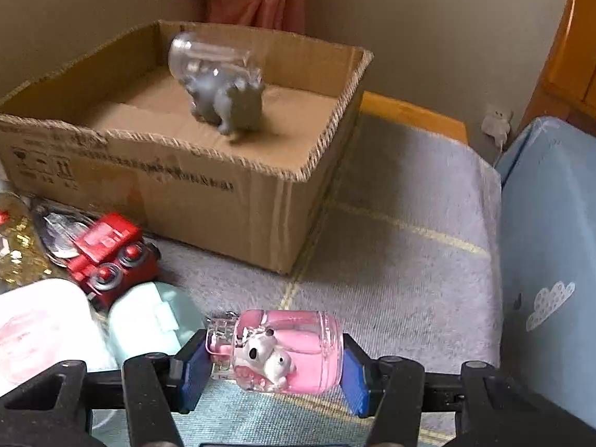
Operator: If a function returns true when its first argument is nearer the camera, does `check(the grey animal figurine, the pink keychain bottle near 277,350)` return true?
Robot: No
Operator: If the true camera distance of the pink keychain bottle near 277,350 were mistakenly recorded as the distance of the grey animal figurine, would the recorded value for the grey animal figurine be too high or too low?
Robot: Too low
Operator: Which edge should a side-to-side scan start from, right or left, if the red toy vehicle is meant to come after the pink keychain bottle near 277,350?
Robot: Right
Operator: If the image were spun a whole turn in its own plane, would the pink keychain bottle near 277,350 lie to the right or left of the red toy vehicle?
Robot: Right
